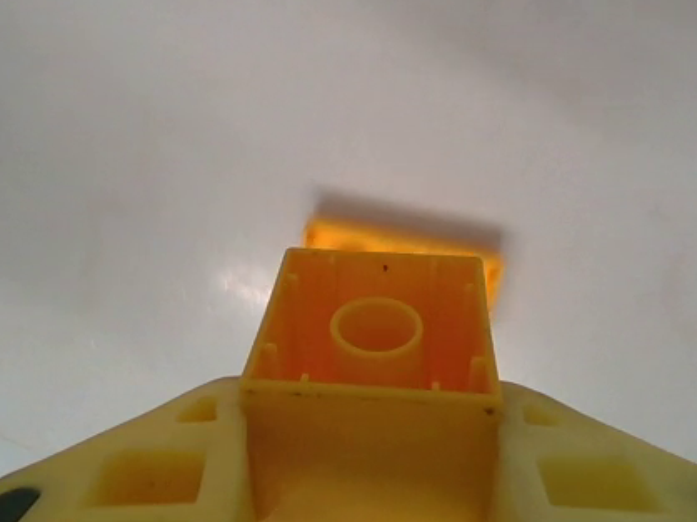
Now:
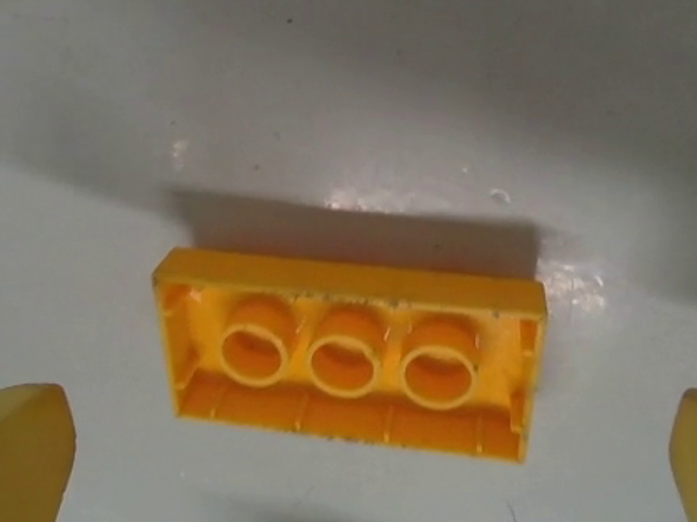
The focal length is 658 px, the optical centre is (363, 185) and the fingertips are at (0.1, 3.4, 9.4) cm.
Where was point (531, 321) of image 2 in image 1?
[494, 269]
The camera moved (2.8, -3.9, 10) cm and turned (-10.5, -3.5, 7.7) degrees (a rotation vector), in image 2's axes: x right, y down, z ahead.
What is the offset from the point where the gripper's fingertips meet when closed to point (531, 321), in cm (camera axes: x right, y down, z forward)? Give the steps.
Same point in image 1: (494, 269)
Lens distortion: small
Without the rotation = (494, 269) rotated by (10.5, 3.5, -7.7) degrees = (538, 127)
Disparity in y = 127 − 321 = -194 px
Pixels from centre = 127 − 185 = -58 px
Depth = (focal length × move down − pixels from centre × move ahead) ÷ disparity = (658 × (-3.9) − (-58) × 10) ÷ (-194) = (-2566.2 − (-580)) ÷ (-194) = -1986.2 ÷ (-194) = 10.2 cm
Right of the camera = (x − centre x) × depth ÷ focal length = (531 − 363) × 10.2 ÷ 658 = 2.6 cm
Down from the camera = (y − centre y) × depth ÷ focal length = (321 − 185) × 10.2 ÷ 658 = 2.1 cm
From the fingertips = (right, down, depth) − fingertips = (2.6, 2.1, 10.2) − (0.1, 3.4, 9.4) = (2.5, -1.3, 0.8) cm
Between the fingers? maybe
